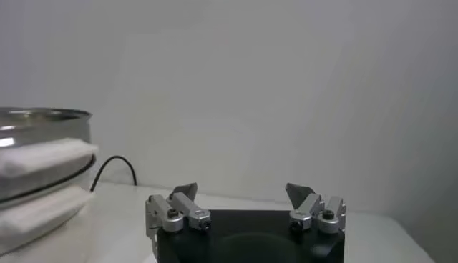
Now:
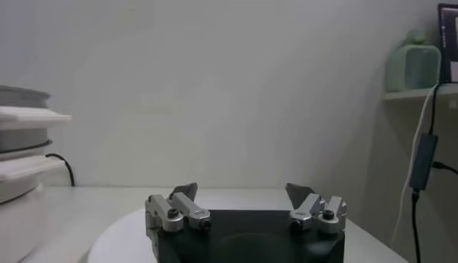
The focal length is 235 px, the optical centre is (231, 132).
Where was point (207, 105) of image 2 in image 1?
[266, 107]
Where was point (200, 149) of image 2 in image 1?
[256, 157]
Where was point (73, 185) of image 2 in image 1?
[135, 184]
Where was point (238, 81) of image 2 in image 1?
[304, 77]
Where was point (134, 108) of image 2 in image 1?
[187, 110]
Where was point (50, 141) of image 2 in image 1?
[89, 165]
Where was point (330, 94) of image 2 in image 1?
[441, 90]
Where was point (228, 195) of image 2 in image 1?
hidden
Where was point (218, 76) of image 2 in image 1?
[279, 71]
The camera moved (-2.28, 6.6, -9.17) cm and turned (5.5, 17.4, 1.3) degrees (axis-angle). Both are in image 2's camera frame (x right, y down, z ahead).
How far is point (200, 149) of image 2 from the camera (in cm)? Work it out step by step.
In image 1: (256, 157)
Lens distortion: small
Without the rotation = (256, 157) rotated by (-5.5, -17.4, -1.3) degrees = (185, 181)
Shift in y = 181 - 149 = 32 px
Pixels from centre = 181 - 132 = 49 px
Depth = (focal length · move down - pixels from centre · move ahead) / shift = (235 · 6.6 - 49 · (-9.17)) / 32 = (1551 - (-449.33)) / 32 = 2000.33 / 32 = 62.5 cm
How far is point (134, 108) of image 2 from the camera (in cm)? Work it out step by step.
In image 1: (187, 110)
Lens distortion: small
Without the rotation = (187, 110) rotated by (-5.5, -17.4, -1.3) degrees = (106, 134)
Shift in x = 106 - 134 = -28 px
Pixels from centre = 106 - 231 = -125 px
Depth = (focal length · move right - pixels from centre · move ahead) / shift = (235 · (-2.28) - (-125) · (-9.17)) / (-28) = (-535.8 - 1146.25) / (-28) = -1682.05 / (-28) = 60.1 cm
